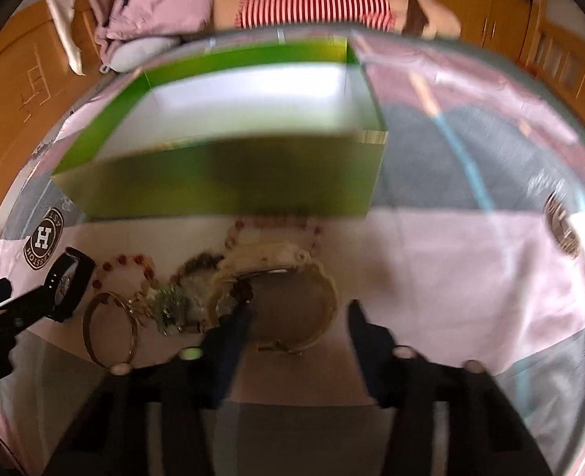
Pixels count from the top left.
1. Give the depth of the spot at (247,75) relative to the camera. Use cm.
25.5 cm
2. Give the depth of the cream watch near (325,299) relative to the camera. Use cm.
14.1 cm
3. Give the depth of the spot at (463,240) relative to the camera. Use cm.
15.7 cm
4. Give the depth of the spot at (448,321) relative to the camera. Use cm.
12.9 cm
